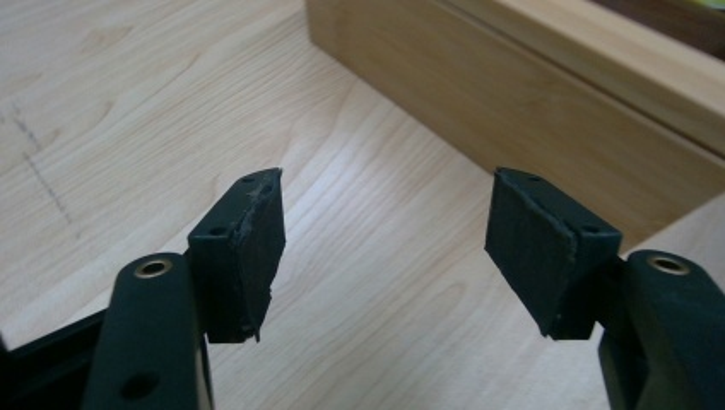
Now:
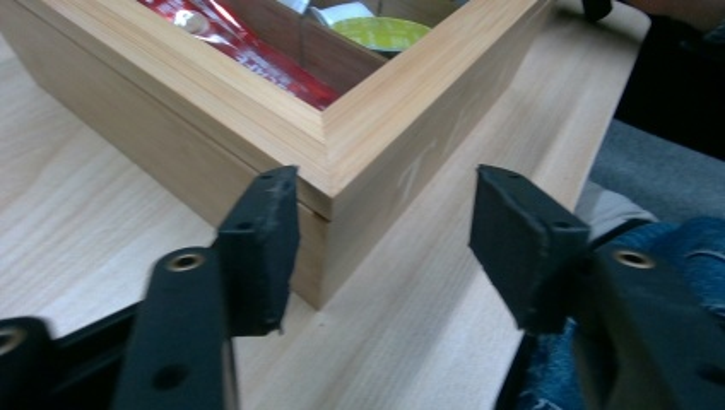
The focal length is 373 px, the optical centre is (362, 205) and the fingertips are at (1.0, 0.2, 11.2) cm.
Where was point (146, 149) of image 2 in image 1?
[451, 102]
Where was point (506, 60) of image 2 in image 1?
out of view
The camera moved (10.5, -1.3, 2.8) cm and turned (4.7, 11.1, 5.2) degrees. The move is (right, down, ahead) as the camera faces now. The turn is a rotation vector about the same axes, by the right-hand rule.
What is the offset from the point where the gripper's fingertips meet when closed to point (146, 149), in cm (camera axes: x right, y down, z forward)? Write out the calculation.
Match in image 1: (451, 102)
Lens distortion: small
With the camera's turn undone = (451, 102) rotated by (-4.7, -11.1, -5.2) degrees = (368, 132)
Shift in x = 368 - 146 = 222 px
Pixels from centre = 368 - 362 = 6 px
Depth = (focal length * move right - pixels from centre * move ahead) / shift = (373 * 10.5 - 6 * 2.8) / 222 = (3916.5 - 16.8) / 222 = 3899.7 / 222 = 17.6 cm
Right of the camera = (x - centre x) * depth / focal length = (146 - 362) * 17.6 / 373 = -10.2 cm
Down from the camera = (y - centre y) * depth / focal length = (149 - 205) * 17.6 / 373 = -2.6 cm
Offset = (right, down, depth) - fingertips = (-10.2, -2.6, 17.6) - (1.0, 0.2, 11.2) = (-11.2, -2.8, 6.4) cm
Between the fingers? no
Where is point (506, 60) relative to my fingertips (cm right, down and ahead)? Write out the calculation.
Match in image 1: out of view, so can't triangulate
Depth by eye ~ 21.1 cm
Right of the camera = (x - centre x) * depth / focal length = (506 - 362) * 21.1 / 373 = 8.1 cm
Down from the camera = (y - centre y) * depth / focal length = (60 - 205) * 21.1 / 373 = -8.2 cm
Offset = (right, down, depth) - fingertips = (8.1, -8.2, 21.1) - (1.0, 0.2, 11.2) = (7.1, -8.4, 9.9) cm
Between the fingers? no
